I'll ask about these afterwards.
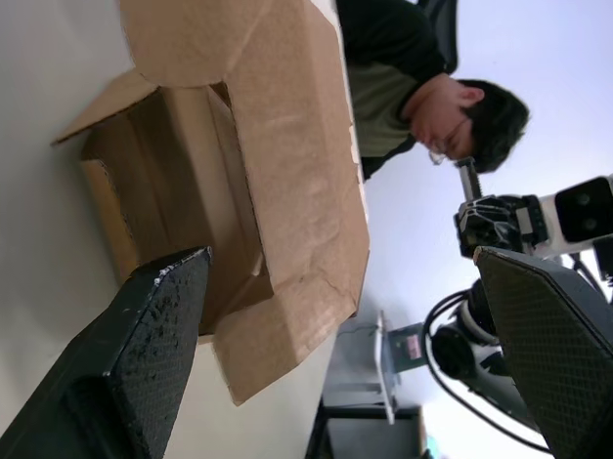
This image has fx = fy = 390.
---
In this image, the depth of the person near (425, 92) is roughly 90.1 cm.
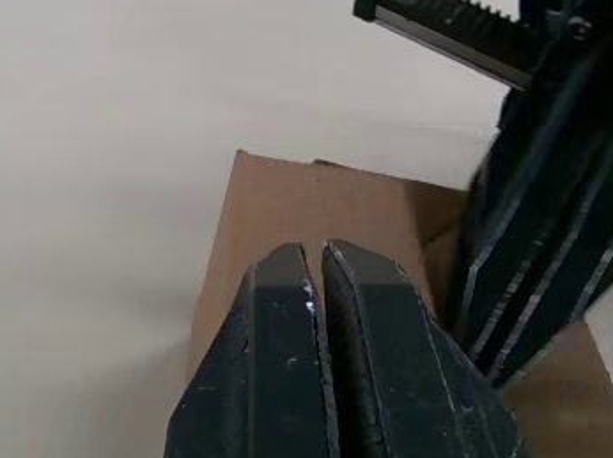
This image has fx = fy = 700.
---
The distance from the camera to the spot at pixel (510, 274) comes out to 11.1 cm.
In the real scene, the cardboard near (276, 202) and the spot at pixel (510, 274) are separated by 4.2 cm, point to point.
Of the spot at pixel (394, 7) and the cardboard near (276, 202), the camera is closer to the cardboard near (276, 202).
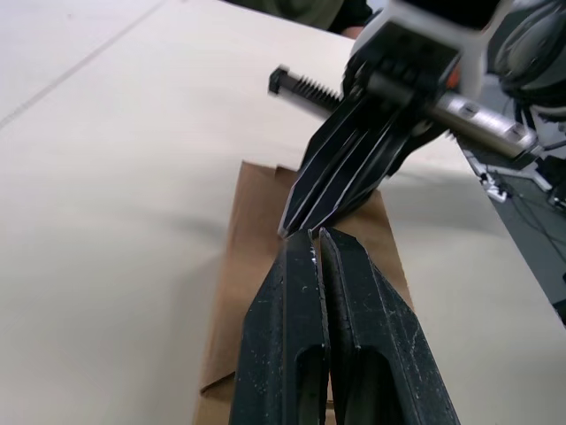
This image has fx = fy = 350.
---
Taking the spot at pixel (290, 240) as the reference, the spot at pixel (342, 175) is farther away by 4.2 cm.
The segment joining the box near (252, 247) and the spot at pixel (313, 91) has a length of 8.7 cm.
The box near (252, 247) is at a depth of 12.1 cm.
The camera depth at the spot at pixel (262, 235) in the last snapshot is 12.5 cm.
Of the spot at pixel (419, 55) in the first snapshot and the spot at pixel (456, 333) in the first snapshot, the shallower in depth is the spot at pixel (456, 333) in the first snapshot.
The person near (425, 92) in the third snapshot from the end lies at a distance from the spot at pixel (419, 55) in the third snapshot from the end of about 8.3 cm.
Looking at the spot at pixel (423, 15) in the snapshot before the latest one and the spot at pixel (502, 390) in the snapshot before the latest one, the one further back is the spot at pixel (423, 15) in the snapshot before the latest one.
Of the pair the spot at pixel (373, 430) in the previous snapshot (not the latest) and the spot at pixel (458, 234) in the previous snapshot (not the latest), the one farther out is the spot at pixel (458, 234) in the previous snapshot (not the latest).
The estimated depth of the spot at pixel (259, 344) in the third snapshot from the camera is 6.0 cm.
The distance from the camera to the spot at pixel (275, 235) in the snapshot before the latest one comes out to 11.7 cm.
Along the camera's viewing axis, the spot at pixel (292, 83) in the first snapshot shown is 10.3 cm out.
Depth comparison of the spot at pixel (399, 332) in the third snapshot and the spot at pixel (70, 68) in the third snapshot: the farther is the spot at pixel (70, 68) in the third snapshot.
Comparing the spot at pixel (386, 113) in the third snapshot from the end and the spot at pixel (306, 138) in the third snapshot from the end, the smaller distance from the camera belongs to the spot at pixel (306, 138) in the third snapshot from the end.
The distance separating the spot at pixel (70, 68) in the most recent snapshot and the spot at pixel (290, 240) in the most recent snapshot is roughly 32.5 cm.
